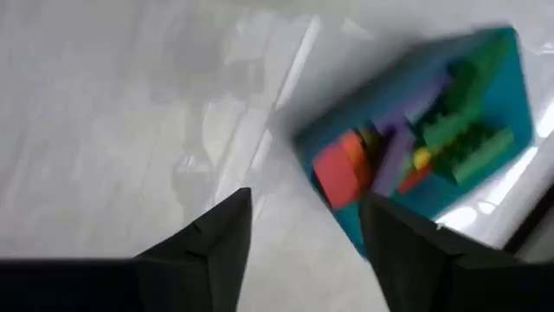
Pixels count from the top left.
Looking at the spot at pixel (237, 288) and the spot at pixel (487, 265), what sits nearer the lens is the spot at pixel (487, 265).
Looking at the spot at pixel (438, 277) and the spot at pixel (258, 110), what sits nearer the lens is the spot at pixel (438, 277).
The spot at pixel (28, 231) is at a depth of 237 mm.
As far as I can tell, the spot at pixel (21, 203) is 227 mm from the camera.
The z-distance from the camera to the spot at pixel (129, 152) is 231 mm.
The vector from the spot at pixel (21, 203) to the spot at pixel (28, 231) has a length of 28 mm.
